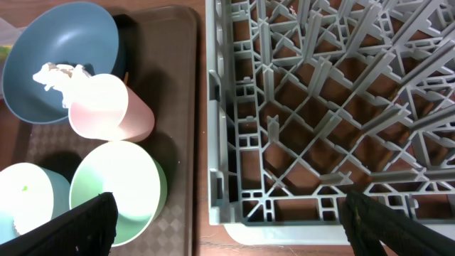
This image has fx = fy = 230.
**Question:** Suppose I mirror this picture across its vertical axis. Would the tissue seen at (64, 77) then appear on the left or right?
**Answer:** Right

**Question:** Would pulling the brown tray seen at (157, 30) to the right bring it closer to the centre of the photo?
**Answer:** Yes

